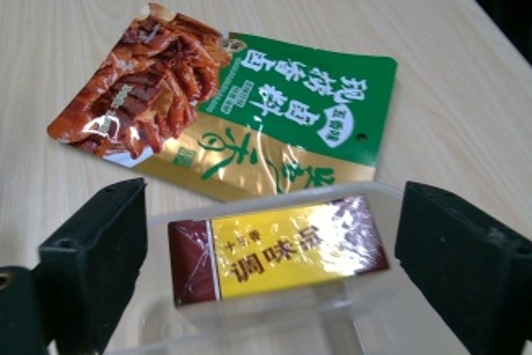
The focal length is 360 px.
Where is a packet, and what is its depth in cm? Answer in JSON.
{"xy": [241, 114], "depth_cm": 26.2}
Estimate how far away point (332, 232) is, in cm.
9.8
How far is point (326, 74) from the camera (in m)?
0.291
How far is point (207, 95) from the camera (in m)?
0.270
